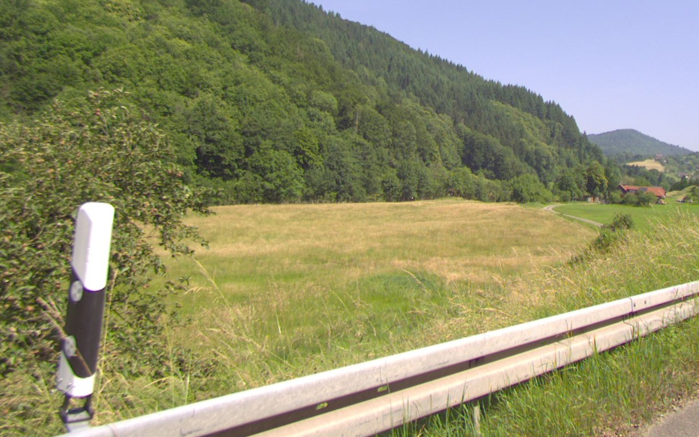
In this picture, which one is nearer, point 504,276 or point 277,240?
point 504,276

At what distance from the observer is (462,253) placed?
59.9 metres

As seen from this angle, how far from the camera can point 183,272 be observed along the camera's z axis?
136 feet

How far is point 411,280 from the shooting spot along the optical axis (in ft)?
139

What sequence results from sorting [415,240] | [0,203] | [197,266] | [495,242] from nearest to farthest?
[0,203] → [197,266] → [415,240] → [495,242]

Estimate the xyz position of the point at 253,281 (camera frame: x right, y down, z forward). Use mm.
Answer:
(-6842, 4382, 40860)

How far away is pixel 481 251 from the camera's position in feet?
207

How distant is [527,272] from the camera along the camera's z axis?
46214 millimetres

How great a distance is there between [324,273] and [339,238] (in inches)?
774

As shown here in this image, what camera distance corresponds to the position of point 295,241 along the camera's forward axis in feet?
196

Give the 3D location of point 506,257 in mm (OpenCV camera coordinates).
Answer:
(17648, 4191, 60320)

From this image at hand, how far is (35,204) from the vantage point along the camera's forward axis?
4.94 meters

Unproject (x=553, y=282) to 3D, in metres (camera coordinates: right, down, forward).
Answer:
(15.90, 4.81, 41.54)

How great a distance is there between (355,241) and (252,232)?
18.0m

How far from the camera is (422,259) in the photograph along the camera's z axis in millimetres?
53275

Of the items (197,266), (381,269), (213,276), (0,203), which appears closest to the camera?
(0,203)

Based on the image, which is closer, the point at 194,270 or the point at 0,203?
the point at 0,203

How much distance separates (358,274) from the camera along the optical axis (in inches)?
1694

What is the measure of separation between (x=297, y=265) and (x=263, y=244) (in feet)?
59.4

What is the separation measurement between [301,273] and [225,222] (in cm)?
3962

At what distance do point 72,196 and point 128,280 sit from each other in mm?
34682

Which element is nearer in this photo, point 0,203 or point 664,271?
point 0,203

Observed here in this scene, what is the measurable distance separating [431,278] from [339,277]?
294 inches
